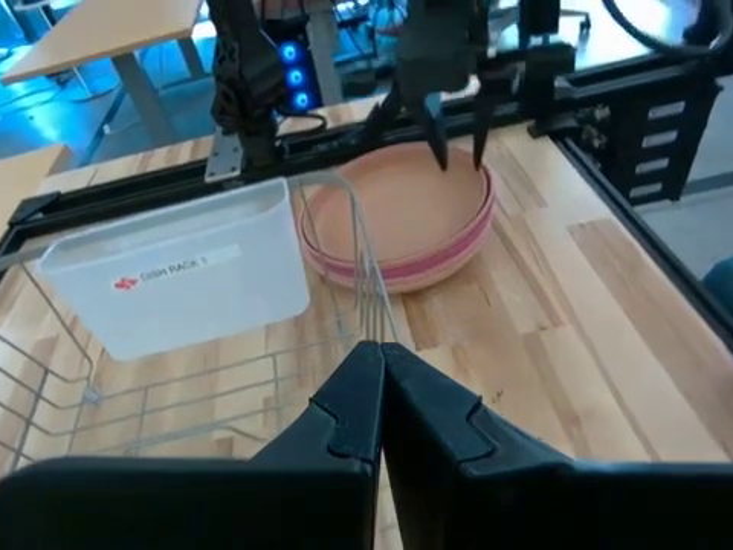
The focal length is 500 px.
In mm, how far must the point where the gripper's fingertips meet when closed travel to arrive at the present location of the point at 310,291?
396

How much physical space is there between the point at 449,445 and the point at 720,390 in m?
0.383

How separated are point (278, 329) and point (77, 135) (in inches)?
119.08

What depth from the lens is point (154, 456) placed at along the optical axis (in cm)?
39.2

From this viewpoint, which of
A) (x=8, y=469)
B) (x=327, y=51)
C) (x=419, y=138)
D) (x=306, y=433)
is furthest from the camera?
(x=327, y=51)

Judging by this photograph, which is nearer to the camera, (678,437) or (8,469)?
(678,437)

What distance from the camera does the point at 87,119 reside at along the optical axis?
2986 millimetres

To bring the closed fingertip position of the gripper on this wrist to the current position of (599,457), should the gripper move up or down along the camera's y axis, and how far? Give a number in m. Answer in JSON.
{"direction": "down", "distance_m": 0.102}

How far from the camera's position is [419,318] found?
451 mm

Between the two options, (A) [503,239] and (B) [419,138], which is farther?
(B) [419,138]

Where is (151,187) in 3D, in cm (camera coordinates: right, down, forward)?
(-30.9, -12.6, 69.0)

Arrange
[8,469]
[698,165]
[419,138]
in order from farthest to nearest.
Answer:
[698,165]
[419,138]
[8,469]

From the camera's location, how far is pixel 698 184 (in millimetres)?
1666

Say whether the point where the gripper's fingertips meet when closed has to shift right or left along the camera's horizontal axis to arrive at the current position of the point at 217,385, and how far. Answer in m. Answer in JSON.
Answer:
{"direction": "left", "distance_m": 0.137}

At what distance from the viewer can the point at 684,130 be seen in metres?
0.684

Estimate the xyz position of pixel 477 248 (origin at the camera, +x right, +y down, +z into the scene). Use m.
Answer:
(0.099, -0.024, 0.457)

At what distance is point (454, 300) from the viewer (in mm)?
461

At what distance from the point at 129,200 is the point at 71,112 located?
310.4cm

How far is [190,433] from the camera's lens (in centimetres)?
38.9

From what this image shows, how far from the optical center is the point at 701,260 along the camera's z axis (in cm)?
143.2

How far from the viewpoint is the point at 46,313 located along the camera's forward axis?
1.786 feet

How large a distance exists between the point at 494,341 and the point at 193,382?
26.9cm

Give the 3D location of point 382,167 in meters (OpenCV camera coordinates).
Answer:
(0.016, -0.120, 0.553)

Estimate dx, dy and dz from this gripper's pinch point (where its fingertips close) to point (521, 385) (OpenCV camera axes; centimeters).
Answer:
(11.5, 6.5, 27.7)

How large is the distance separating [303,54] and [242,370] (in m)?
1.969

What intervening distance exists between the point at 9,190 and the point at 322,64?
1.556 meters

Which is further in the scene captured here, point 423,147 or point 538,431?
point 423,147
